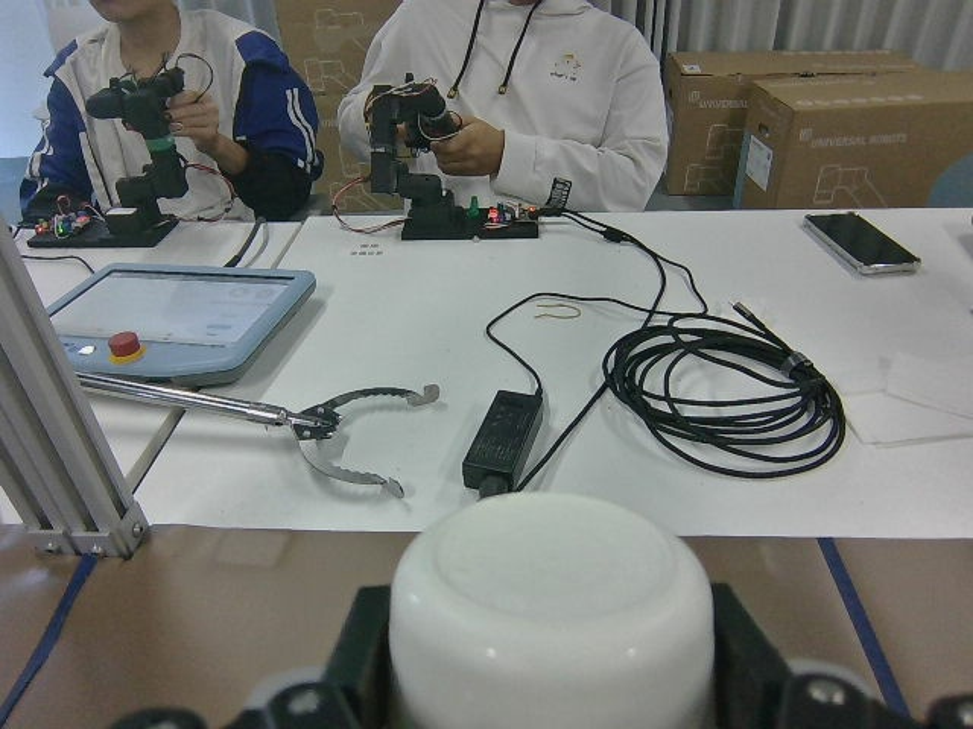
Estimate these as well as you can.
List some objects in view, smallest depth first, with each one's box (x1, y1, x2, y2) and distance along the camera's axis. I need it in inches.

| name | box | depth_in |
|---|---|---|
| black power adapter | [462, 390, 543, 498] | 23.3 |
| coiled black cable | [602, 305, 845, 478] | 25.5 |
| metal grabber tool | [78, 374, 439, 498] | 25.7 |
| black smartphone | [804, 213, 921, 275] | 37.0 |
| brown cardboard box | [666, 50, 920, 194] | 104.3 |

